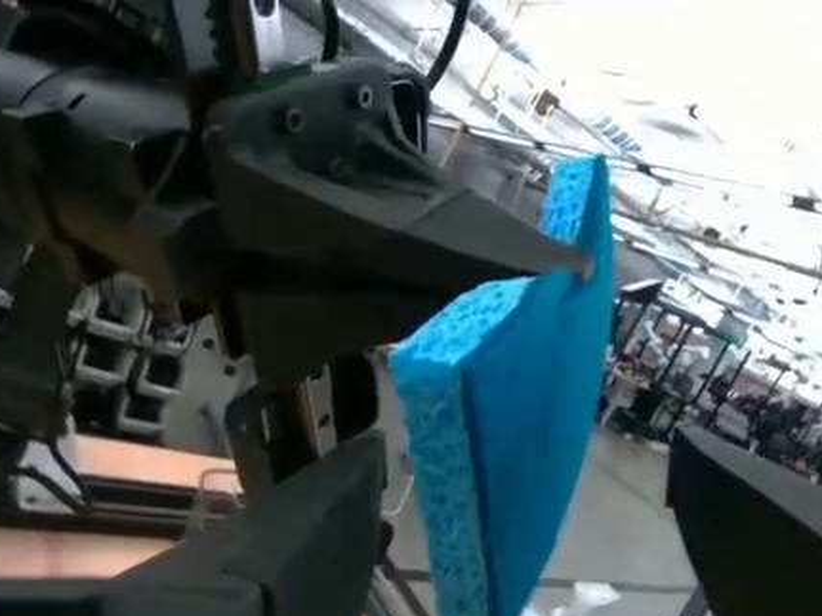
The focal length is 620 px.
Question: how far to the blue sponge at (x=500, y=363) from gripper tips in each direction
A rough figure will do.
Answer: The three-part move needed to put the fingertips on the blue sponge at (x=500, y=363) is 4 millimetres to the left, 18 millimetres up and 4 millimetres back.

